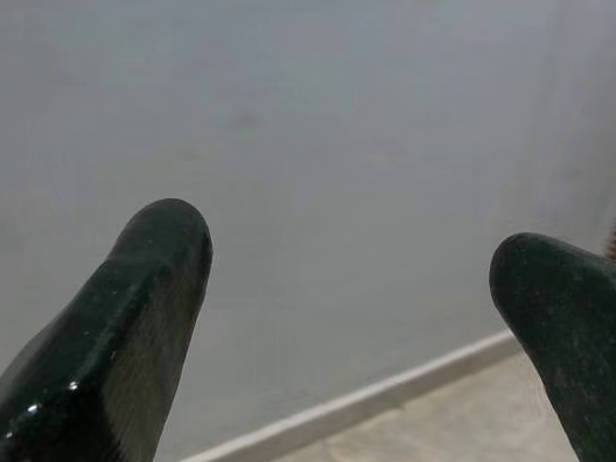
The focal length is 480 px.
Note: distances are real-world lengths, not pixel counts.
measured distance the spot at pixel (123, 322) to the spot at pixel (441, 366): 978 millimetres
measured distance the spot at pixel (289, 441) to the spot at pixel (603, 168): 766 millimetres
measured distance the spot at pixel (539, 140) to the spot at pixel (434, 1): 338 millimetres
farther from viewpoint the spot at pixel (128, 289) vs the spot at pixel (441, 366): The spot at pixel (441, 366)
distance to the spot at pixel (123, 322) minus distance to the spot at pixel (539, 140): -692 millimetres
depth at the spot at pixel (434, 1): 539 millimetres
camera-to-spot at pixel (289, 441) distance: 892 millimetres
